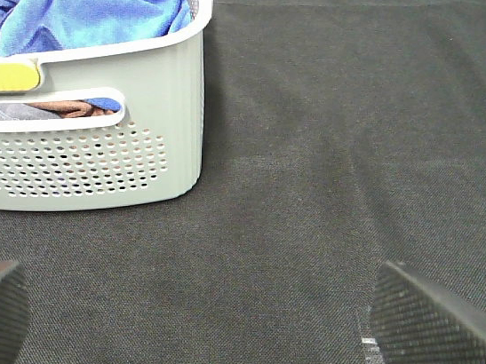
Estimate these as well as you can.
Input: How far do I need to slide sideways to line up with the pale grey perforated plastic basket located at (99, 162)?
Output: It's 8.6 centimeters left.
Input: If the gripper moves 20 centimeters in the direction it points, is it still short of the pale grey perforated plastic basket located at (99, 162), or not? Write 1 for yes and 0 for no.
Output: 1
